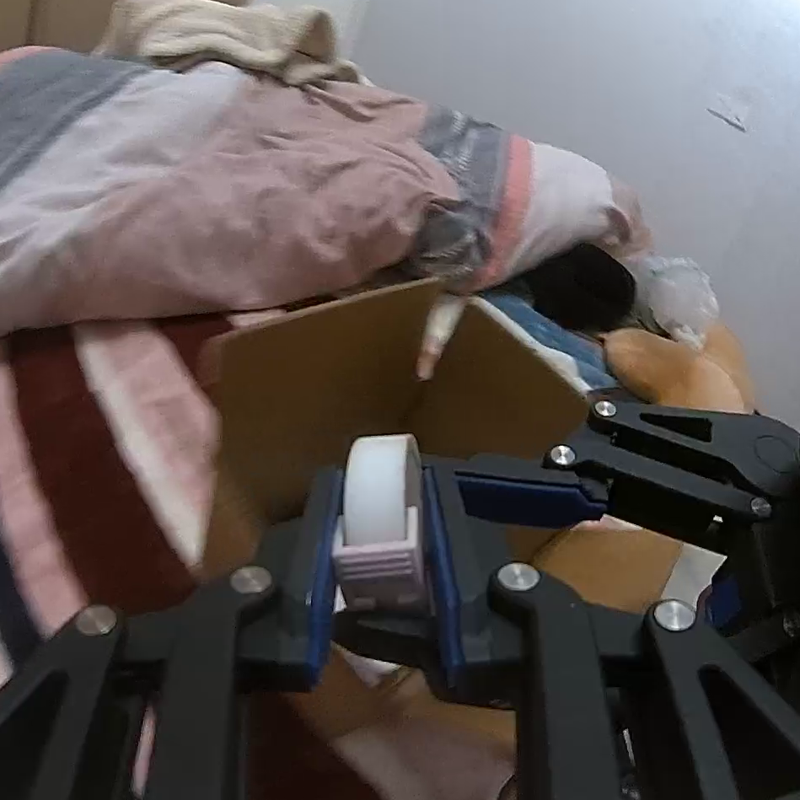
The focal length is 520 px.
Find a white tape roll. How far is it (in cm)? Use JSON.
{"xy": [376, 491], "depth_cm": 10.1}
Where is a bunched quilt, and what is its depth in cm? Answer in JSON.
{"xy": [89, 195], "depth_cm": 43.2}
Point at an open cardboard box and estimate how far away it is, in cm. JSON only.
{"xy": [317, 365], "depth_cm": 24.9}
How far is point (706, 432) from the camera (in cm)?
14.1
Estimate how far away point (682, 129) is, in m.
1.64
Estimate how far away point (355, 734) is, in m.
0.23
